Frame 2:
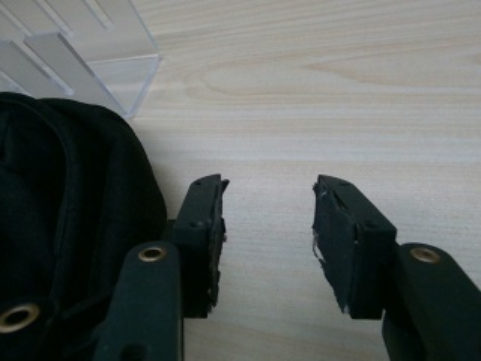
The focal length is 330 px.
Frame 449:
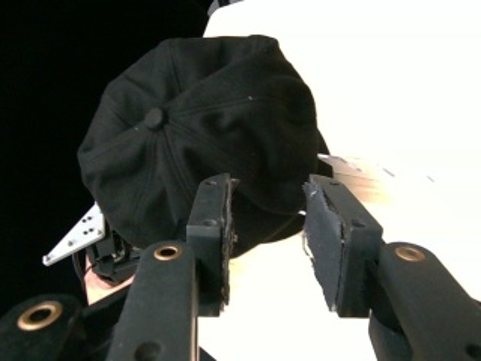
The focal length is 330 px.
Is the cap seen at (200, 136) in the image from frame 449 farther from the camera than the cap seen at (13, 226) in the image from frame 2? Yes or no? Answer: Yes
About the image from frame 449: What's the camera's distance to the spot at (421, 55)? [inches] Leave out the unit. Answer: 14.7
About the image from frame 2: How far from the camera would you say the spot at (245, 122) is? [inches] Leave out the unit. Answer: 7.5
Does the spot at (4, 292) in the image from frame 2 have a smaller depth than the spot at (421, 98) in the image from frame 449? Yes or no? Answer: Yes
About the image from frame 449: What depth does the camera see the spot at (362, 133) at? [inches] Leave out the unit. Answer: 15.5
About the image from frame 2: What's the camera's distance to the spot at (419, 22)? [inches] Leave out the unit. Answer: 7.6
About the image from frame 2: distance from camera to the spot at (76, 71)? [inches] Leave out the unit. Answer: 7.4
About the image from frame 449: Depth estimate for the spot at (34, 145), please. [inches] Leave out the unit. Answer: 44.5
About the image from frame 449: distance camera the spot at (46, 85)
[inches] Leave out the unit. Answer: 43.8
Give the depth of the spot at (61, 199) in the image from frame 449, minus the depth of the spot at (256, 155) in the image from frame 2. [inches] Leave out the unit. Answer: 41.6
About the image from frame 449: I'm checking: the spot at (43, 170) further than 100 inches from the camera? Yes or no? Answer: No
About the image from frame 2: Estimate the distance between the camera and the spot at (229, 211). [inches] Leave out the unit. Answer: 6.4
